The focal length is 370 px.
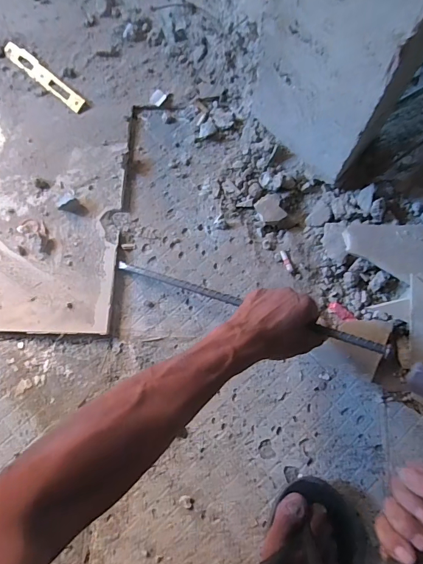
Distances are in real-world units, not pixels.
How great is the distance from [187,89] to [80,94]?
18.7 centimetres

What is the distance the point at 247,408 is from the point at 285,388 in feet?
0.198

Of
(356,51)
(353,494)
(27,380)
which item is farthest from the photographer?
(27,380)

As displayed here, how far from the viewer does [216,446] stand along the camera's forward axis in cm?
51.4

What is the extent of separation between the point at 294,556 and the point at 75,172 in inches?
24.34

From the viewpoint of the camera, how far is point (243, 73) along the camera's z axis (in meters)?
0.594

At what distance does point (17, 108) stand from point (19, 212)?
196 millimetres

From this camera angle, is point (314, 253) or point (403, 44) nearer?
point (403, 44)

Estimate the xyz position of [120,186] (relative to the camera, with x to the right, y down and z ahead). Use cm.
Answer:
(-14.7, -15.5, 60.3)

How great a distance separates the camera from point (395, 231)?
568 millimetres

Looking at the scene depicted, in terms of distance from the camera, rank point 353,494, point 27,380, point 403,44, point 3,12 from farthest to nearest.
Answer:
point 3,12 → point 27,380 → point 353,494 → point 403,44

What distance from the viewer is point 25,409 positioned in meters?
0.538

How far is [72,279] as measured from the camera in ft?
1.863

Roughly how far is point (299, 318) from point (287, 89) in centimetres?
32.0

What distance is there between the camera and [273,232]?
0.591 meters

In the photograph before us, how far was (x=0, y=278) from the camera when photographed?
0.575 meters

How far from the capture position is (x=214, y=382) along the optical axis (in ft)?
1.163

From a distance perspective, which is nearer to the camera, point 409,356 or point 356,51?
point 356,51

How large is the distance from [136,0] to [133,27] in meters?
0.054

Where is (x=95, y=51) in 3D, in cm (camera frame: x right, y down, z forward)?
(-20.6, -41.1, 66.6)

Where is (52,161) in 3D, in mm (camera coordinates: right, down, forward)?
(-263, -200, 621)

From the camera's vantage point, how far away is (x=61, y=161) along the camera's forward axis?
2.033 feet

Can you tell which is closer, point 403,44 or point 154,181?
point 403,44
